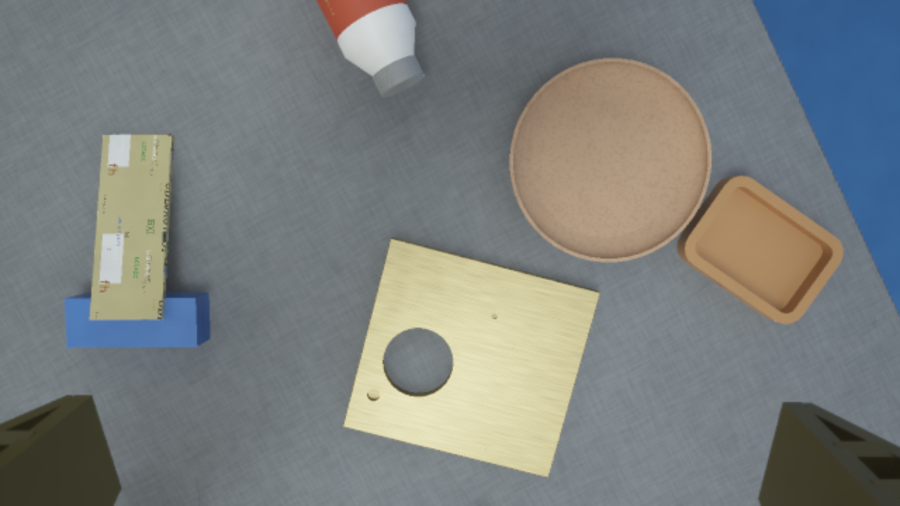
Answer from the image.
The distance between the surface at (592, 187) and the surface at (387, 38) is 0.165 metres.
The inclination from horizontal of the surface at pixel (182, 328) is 0°.
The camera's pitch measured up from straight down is 5°.
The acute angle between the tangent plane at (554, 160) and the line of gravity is 90°.
